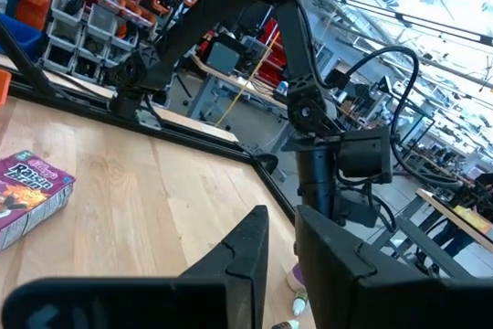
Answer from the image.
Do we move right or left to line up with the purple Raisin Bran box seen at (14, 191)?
Left

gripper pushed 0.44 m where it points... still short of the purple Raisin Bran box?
No

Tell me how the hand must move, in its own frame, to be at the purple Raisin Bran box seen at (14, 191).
0.258 m to the left, 0.076 m down, 0.179 m forward

